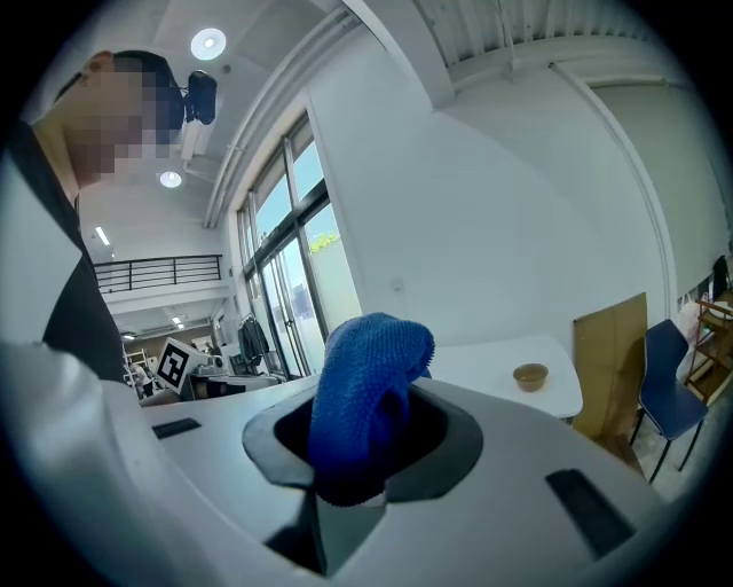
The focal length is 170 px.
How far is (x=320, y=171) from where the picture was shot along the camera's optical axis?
78.72 inches

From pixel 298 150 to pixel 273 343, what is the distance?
3554 mm

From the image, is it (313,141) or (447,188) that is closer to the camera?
(447,188)

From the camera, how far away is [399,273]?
48.13 inches

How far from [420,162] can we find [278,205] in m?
2.575

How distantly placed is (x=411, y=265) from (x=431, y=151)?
2.661 feet

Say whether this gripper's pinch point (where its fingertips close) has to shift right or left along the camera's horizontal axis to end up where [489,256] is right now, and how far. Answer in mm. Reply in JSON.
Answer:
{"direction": "right", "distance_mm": 721}

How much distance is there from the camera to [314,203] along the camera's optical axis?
6.519ft

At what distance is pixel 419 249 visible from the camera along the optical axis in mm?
1116

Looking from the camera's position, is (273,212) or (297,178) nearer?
(297,178)

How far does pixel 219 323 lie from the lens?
12.613 feet

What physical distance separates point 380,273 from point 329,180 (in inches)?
41.33

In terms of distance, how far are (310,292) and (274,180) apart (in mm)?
2421

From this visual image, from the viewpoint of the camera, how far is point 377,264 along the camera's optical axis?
51.77 inches

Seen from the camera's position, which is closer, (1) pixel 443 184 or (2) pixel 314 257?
(1) pixel 443 184

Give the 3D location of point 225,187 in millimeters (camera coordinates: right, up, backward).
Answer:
(-3325, 2398, -3034)

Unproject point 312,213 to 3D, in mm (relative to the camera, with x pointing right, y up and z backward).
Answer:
(-722, 1000, -2124)

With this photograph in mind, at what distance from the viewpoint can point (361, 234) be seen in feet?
4.477

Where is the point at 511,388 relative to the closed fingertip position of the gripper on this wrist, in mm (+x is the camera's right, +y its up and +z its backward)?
(495, -280, -331)

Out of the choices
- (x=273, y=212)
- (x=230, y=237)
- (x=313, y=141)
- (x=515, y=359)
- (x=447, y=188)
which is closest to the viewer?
(x=515, y=359)

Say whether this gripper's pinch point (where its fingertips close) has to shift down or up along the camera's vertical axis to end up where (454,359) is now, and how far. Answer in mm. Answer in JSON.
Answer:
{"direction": "down", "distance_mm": 314}

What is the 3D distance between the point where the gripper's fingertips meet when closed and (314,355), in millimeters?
2632

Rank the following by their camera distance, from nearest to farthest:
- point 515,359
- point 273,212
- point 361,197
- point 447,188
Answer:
1. point 515,359
2. point 447,188
3. point 361,197
4. point 273,212

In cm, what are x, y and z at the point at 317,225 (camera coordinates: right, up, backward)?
(-63.6, 83.5, -212.7)

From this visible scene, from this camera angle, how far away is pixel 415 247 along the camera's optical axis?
1.133 meters

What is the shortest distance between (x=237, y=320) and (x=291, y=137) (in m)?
4.174

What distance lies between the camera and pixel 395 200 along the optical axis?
1.162 meters
